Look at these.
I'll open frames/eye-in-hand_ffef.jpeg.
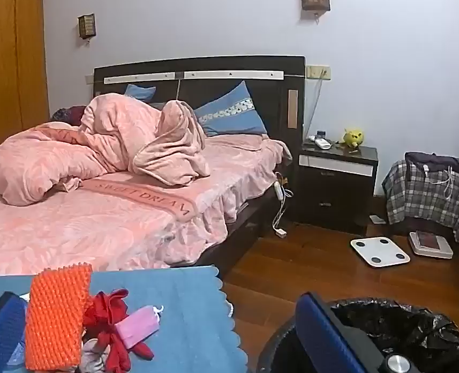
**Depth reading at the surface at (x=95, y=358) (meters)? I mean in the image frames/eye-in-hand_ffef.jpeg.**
0.34 m.

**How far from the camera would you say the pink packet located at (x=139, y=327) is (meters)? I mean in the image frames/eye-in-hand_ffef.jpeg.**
0.42 m.

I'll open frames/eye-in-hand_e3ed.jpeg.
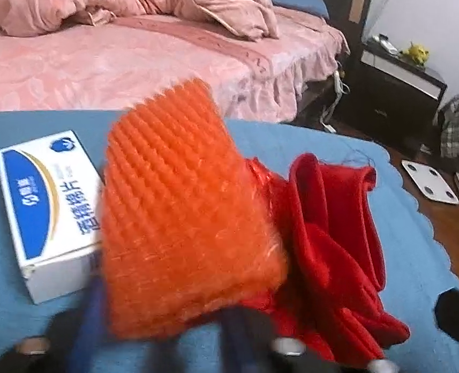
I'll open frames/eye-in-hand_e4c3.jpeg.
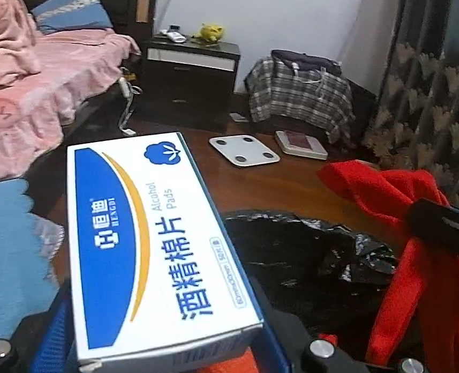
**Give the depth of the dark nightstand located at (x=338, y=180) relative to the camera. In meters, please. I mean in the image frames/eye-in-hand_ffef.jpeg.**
1.86 m.

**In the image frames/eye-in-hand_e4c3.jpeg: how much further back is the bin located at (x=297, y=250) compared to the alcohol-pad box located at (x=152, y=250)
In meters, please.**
0.29 m.

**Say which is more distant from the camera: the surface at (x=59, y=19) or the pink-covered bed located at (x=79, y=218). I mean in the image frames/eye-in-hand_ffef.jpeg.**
The surface at (x=59, y=19).

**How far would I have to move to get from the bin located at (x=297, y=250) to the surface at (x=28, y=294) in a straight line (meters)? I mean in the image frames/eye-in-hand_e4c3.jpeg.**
0.30 m.

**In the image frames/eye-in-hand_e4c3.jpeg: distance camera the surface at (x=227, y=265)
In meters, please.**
0.10 m.

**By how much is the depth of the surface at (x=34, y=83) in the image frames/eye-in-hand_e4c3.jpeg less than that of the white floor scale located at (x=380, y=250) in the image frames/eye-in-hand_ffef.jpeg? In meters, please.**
0.81 m.

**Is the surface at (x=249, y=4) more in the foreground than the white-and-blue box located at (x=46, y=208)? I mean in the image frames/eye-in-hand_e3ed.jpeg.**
Nope.

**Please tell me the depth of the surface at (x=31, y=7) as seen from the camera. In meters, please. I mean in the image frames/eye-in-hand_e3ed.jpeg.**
0.60 m.

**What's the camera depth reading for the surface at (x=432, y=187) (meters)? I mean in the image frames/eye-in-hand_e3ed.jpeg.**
1.41 m.

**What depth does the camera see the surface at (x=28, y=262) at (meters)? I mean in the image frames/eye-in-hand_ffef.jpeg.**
0.67 m.

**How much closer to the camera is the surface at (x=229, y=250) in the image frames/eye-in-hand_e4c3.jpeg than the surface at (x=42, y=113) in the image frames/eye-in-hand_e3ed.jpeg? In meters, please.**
0.16 m.

